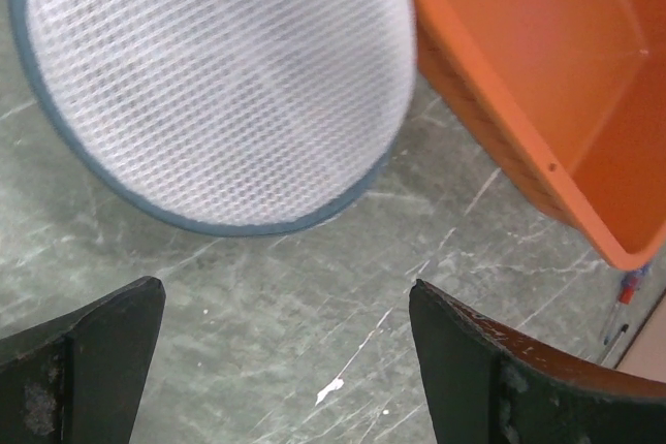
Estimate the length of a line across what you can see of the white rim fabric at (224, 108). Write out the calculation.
True size ≈ 15.1 cm
Opposite edges: (48, 108), (406, 108)
Size in the image = 406 - 48 = 358 px
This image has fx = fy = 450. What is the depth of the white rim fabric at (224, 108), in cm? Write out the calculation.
Depth = focal length · true size / size in the image = 450 · 15.1 / 358 = 19.0 cm
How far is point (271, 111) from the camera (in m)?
0.192
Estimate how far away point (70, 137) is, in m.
0.164
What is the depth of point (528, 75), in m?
0.416
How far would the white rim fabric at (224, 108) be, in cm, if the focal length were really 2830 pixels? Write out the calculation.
Depth = focal length · true size / size in the image = 2830 · 15.1 / 358 = 119.4 cm
